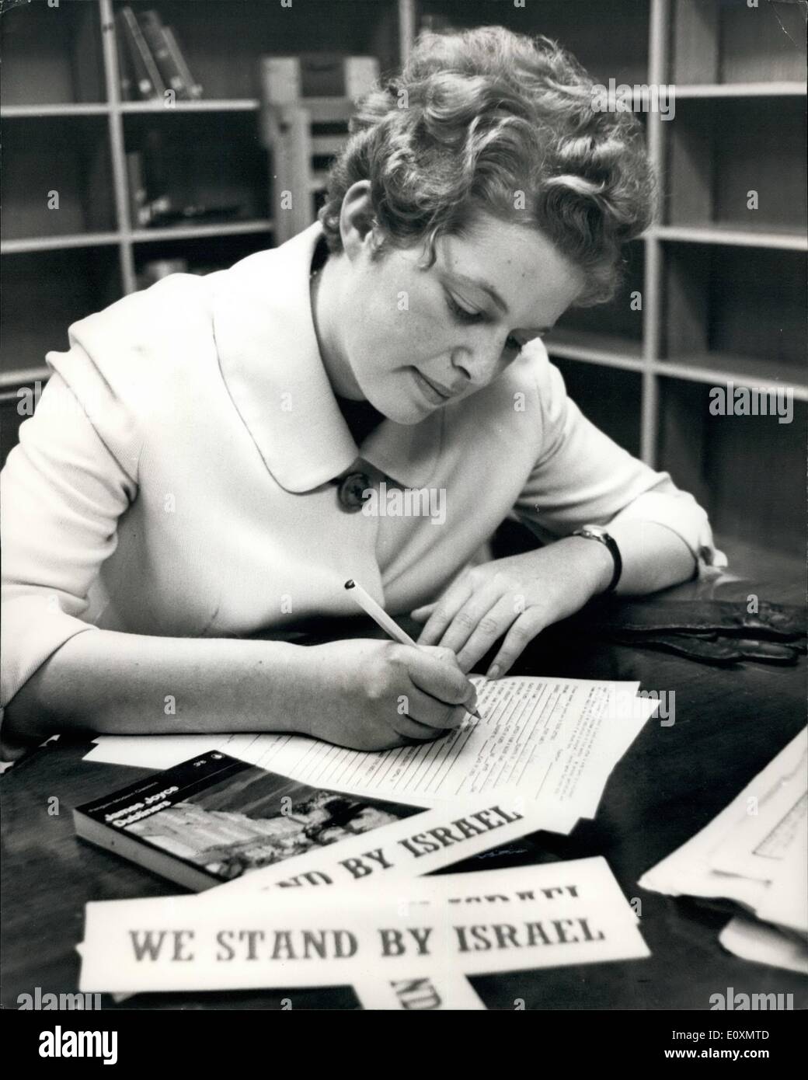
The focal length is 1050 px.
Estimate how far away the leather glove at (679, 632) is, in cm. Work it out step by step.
Edges: (582, 630), (807, 624)
True size ~ 26.9 cm
Apparent size = sqrt((807 - 582)**2 + (630 - 624)**2) = 225 px
Distance = focal length * true size / apparent size = 1050 * 26.9 / 225 = 125.5 cm
